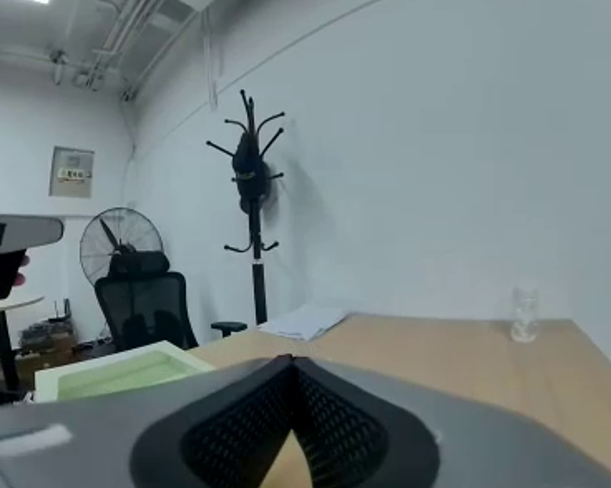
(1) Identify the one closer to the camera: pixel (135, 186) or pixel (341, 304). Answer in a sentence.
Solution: Of pixel (135, 186) and pixel (341, 304), nearest the camera position is pixel (341, 304).
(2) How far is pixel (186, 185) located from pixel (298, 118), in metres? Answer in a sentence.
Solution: The Euclidean distance from pixel (186, 185) to pixel (298, 118) measures 1.05 m.
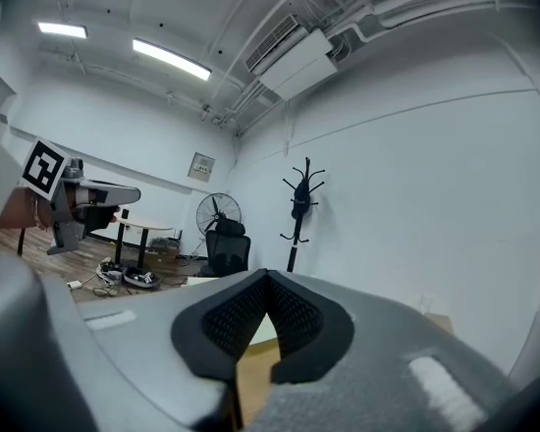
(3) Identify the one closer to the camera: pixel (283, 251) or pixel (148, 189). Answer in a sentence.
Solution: Of pixel (283, 251) and pixel (148, 189), nearest the camera position is pixel (283, 251).
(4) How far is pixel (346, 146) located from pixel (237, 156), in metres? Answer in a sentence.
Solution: The Euclidean distance from pixel (346, 146) to pixel (237, 156) measures 2.55 m.
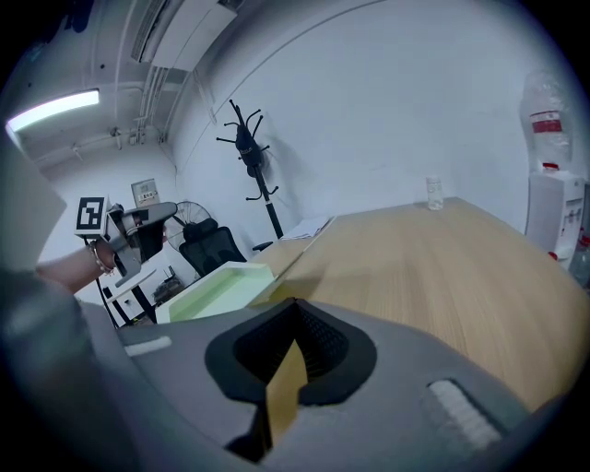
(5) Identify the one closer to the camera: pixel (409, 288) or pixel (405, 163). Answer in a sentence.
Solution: Of pixel (409, 288) and pixel (405, 163), nearest the camera position is pixel (409, 288).
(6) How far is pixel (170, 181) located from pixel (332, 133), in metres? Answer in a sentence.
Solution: The Euclidean distance from pixel (170, 181) to pixel (332, 133) measures 2.88 m.
